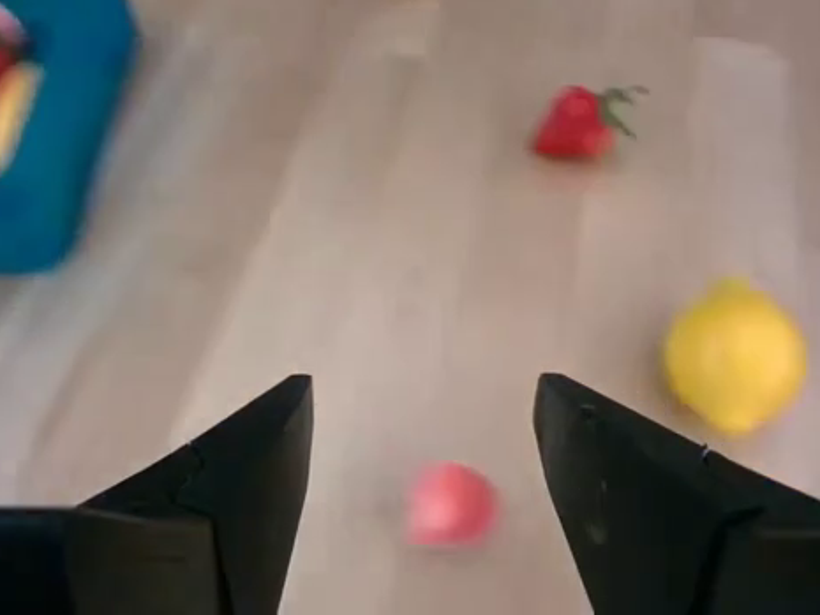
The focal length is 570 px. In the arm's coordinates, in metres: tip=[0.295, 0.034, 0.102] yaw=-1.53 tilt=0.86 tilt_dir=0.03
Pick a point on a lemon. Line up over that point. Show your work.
Lemon: at (736, 342)
Where the gripper would land: (384, 507)
Error right in the image ~ 0.121 m
Error up in the image ~ 0.048 m
Image right, in the arm's axes = (cos(yaw), sin(yaw)) = (cos(-1.53), sin(-1.53)) = (0.041, -0.999)
Image up, in the arm's axes = (-sin(yaw), cos(yaw)) = (0.999, 0.041)
Move = error right * image right + error up * image up = 0.121 * (0.041, -0.999) + 0.048 * (0.999, 0.041) = (0.053, -0.119) m
New position = tip + move = (0.295, 0.034) + (0.053, -0.119) = (0.348, -0.085) m
Length of the move = sqrt(0.053**2 + (-0.119)**2) = 0.130 m
Lined up before moving (within 0.02 m)? 0.130 >= 0.02, so no
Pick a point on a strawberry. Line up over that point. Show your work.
Strawberry: at (579, 127)
Where the gripper would land: (384, 507)
Error right in the image ~ 0.092 m
Error up in the image ~ 0.162 m
Image right, in the arm's axes = (cos(yaw), sin(yaw)) = (cos(-1.53), sin(-1.53)) = (0.041, -0.999)
Image up, in the arm's axes = (-sin(yaw), cos(yaw)) = (0.999, 0.041)
Move = error right * image right + error up * image up = 0.092 * (0.041, -0.999) + 0.162 * (0.999, 0.041) = (0.166, -0.085) m
New position = tip + move = (0.295, 0.034) + (0.166, -0.085) = (0.461, -0.051) m
Length of the move = sqrt(0.166**2 + (-0.085)**2) = 0.186 m
Lined up before moving (within 0.02 m)? 0.186 >= 0.02, so no
